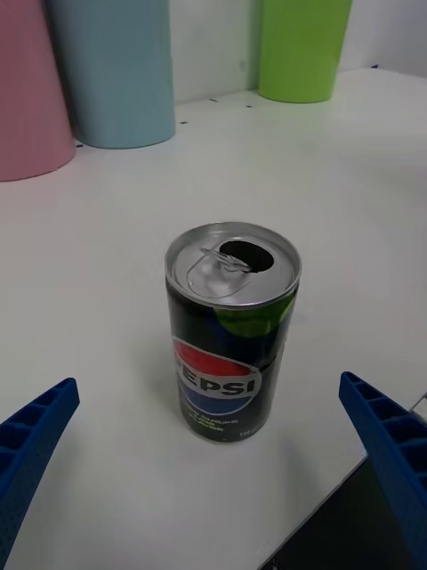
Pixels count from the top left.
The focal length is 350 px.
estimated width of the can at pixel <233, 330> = 48 millimeters.
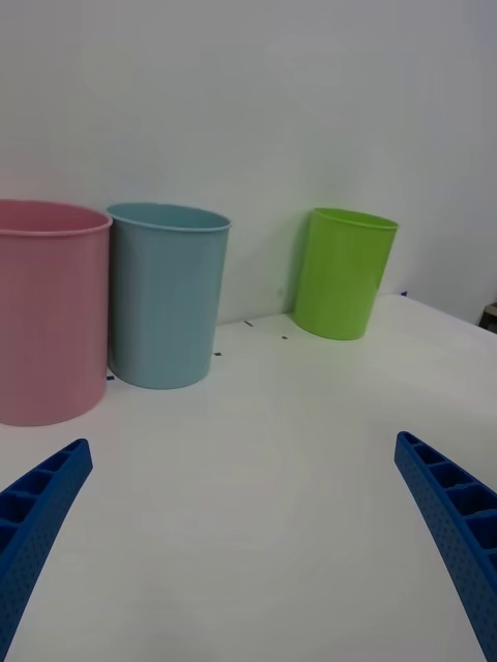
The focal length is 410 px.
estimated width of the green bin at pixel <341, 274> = 155 millimeters.
